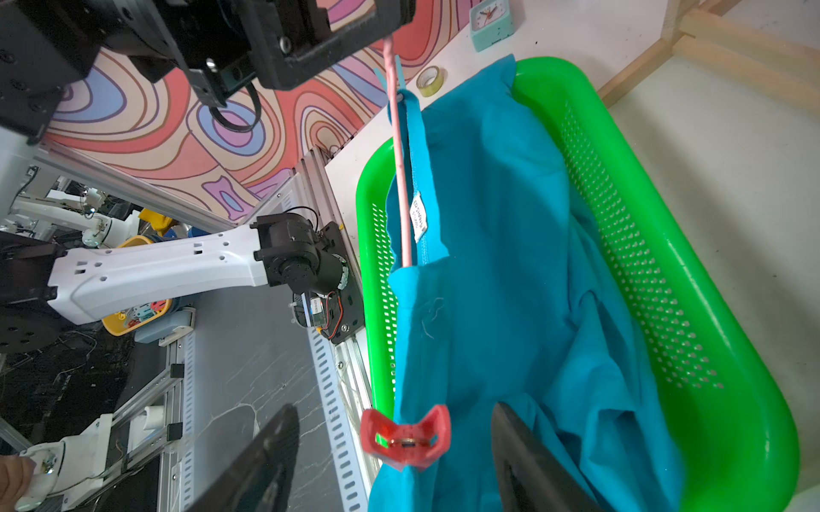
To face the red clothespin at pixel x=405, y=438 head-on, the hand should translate 0 centimeters left and 3 centimeters down.
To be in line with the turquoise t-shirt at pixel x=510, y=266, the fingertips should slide 11 centimeters right.
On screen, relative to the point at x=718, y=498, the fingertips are higher.
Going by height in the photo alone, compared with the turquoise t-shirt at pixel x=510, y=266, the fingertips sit lower.
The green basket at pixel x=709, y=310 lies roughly 21 centimeters from the fingertips.
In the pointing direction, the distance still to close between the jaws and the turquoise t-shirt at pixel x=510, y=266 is 19 centimeters.
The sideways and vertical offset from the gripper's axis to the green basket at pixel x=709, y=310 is 19 centimeters right and 2 centimeters down.
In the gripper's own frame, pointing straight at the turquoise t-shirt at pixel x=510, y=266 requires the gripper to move down.
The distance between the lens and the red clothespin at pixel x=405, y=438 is 12 centimeters.
